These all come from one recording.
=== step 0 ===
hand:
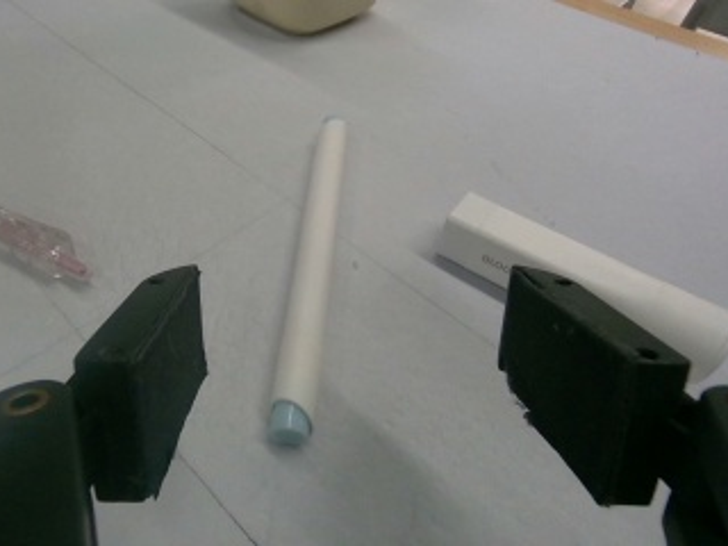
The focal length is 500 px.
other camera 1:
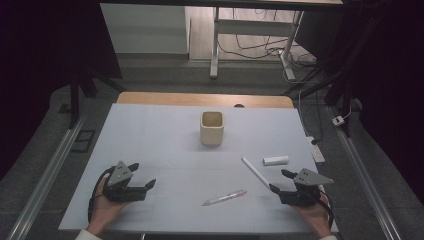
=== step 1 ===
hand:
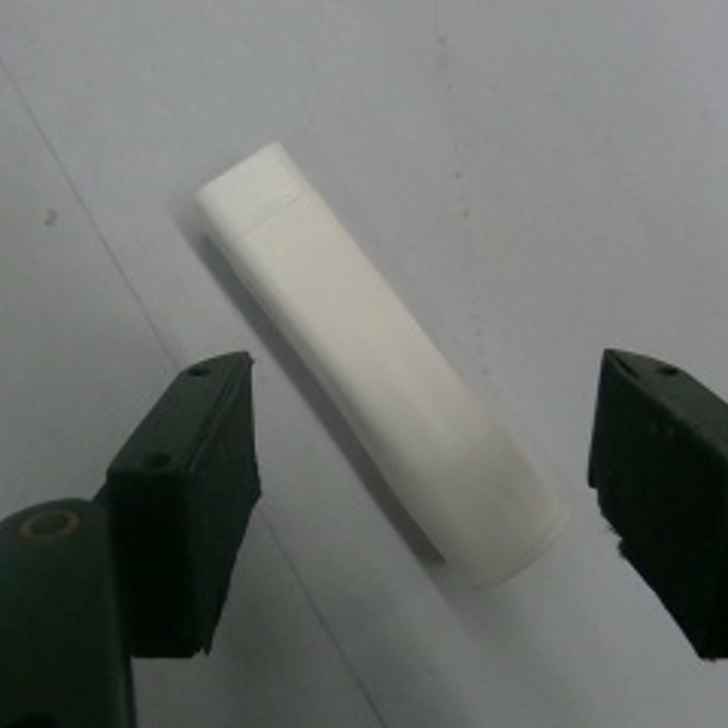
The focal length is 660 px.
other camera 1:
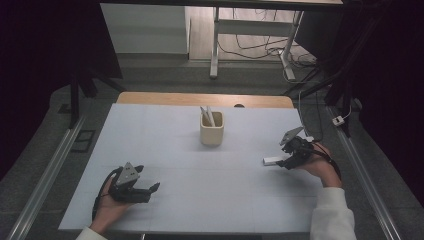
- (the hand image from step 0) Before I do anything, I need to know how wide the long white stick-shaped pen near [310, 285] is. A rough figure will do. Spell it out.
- fourteen millimetres
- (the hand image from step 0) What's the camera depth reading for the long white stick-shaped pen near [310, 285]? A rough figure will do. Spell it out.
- one hundred sixty-seven millimetres
